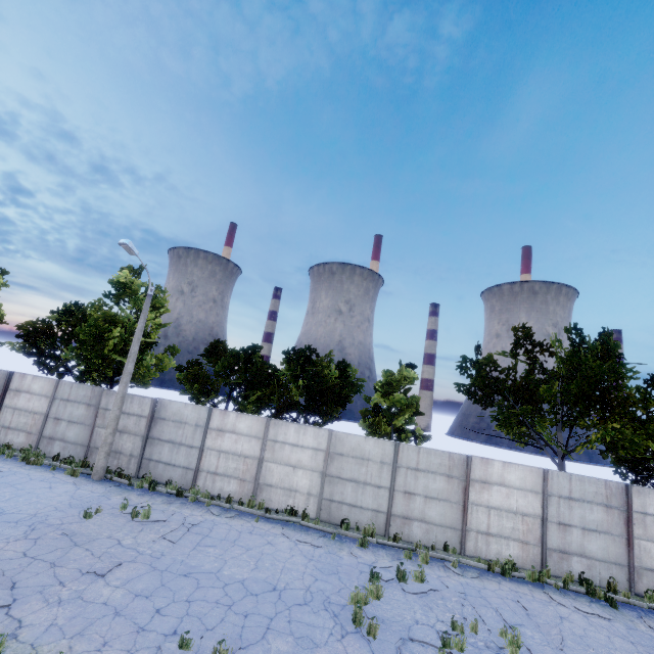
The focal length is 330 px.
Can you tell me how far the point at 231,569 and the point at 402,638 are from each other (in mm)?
4721

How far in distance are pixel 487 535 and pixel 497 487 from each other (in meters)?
1.82

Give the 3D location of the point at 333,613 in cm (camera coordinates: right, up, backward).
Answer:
(16, -704, -803)

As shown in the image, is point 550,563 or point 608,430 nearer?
point 550,563

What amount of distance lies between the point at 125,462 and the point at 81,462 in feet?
6.66

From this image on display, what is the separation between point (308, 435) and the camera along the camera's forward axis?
14.6 m

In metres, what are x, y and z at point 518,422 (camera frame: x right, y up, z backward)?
(10.58, -5.28, -18.06)

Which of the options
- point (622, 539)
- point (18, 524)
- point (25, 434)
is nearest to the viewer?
point (18, 524)

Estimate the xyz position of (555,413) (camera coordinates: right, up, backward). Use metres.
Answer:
(10.83, -4.10, -15.51)

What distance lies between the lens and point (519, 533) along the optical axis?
497 inches

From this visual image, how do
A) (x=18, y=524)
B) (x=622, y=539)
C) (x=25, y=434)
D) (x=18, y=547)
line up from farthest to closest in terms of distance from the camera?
(x=25, y=434)
(x=622, y=539)
(x=18, y=524)
(x=18, y=547)

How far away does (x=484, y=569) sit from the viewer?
11.8 meters

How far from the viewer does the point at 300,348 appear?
19.7 m

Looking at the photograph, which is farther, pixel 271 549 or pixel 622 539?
pixel 622 539

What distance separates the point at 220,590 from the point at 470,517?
9694 millimetres

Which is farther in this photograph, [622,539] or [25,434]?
[25,434]

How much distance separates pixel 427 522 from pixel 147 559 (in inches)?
393

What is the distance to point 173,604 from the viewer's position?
24.4 feet

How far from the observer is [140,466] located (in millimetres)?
15375

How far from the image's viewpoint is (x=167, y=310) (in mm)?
21125

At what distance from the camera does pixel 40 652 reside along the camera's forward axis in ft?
18.7

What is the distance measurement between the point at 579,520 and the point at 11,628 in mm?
16851

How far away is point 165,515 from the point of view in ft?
39.1
